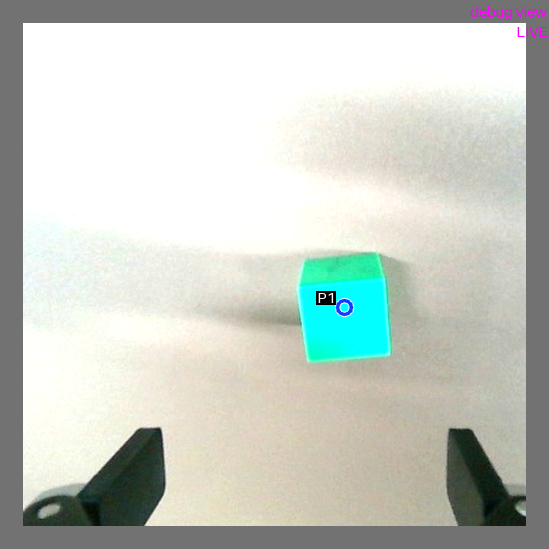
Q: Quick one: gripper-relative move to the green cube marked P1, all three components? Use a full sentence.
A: The displacement from the fingertips to the green cube marked P1 in the end-effector frame is 0.5 in right, 1.9 in up and 1.2 in forward.
